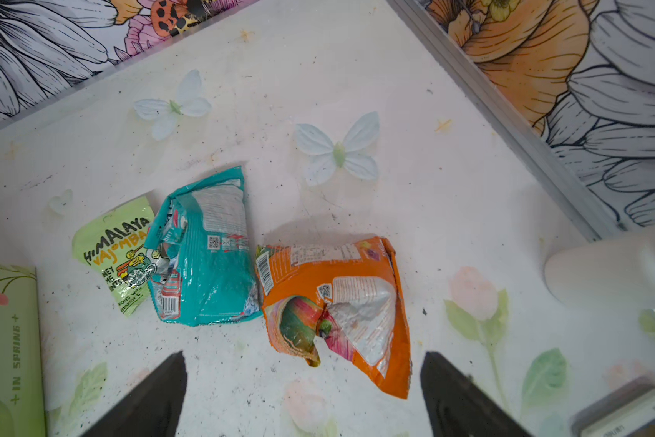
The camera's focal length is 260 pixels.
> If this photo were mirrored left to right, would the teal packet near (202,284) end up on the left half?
no
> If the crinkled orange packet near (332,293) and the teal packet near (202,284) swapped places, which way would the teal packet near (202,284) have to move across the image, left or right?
right
